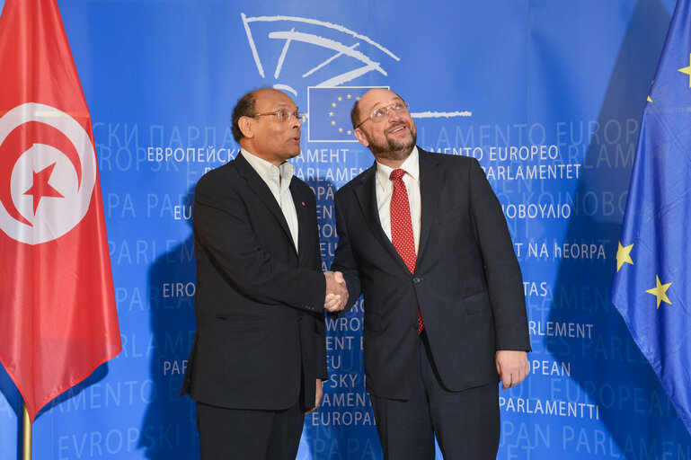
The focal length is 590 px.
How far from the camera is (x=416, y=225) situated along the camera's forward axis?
2.30 m

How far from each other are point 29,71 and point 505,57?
2.58m

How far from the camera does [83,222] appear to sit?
3.03 metres

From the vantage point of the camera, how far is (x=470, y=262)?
2250 mm

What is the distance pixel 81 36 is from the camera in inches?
133

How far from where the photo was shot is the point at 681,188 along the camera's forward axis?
274 centimetres

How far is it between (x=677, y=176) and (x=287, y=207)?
183cm

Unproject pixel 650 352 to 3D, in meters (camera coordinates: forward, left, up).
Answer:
(2.81, -1.46, -0.59)

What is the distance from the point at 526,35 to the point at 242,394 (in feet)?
8.45

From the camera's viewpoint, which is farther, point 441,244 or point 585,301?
point 585,301

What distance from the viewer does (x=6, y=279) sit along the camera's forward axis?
2.91 meters

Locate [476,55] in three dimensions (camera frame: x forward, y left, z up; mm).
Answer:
(3441, -769, 1025)

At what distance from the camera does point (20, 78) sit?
9.73ft

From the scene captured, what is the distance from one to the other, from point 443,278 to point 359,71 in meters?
1.74

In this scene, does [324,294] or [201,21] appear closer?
[324,294]

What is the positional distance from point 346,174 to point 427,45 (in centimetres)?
90

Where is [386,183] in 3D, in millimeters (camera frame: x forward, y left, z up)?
(2432, -171, 192)

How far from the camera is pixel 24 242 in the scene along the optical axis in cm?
293

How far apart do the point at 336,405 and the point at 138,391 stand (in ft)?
3.83

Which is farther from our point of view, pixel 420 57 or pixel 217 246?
pixel 420 57

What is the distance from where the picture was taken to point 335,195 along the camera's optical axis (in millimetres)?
2596
